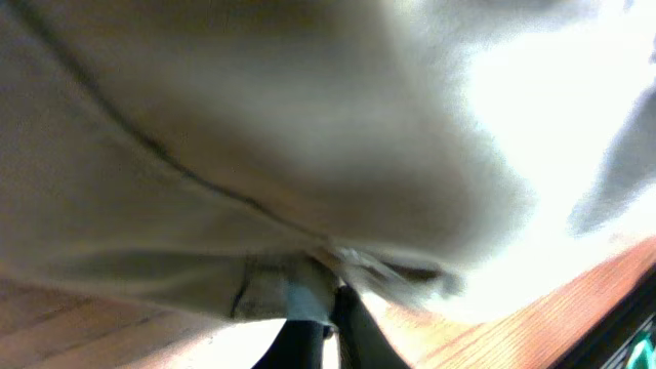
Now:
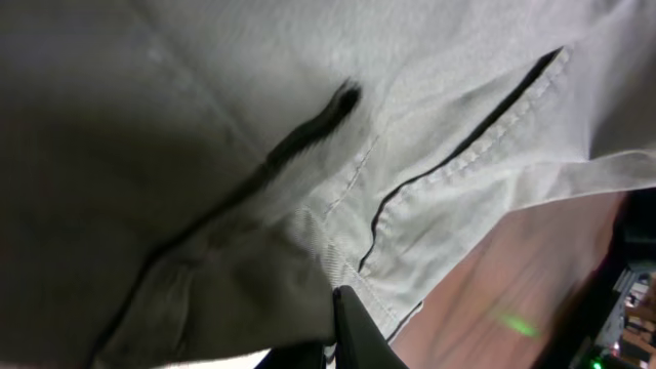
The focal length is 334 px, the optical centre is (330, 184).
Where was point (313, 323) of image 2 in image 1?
on the gripper
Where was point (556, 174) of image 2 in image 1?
out of view
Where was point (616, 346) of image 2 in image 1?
out of view
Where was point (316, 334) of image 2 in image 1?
on the gripper
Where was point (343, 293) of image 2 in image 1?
on the gripper
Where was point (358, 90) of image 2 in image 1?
out of view
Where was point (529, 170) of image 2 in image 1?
out of view
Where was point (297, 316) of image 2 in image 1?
on the gripper
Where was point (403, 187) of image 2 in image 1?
out of view
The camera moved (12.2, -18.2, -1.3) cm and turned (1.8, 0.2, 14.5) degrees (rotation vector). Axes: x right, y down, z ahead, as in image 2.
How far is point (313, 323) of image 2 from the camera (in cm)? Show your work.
Match in image 1: it moves with the camera, so can't triangulate
Depth: about 7.1 cm
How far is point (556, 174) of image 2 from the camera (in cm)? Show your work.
Match in image 1: out of view, so can't triangulate
Depth: about 18.7 cm
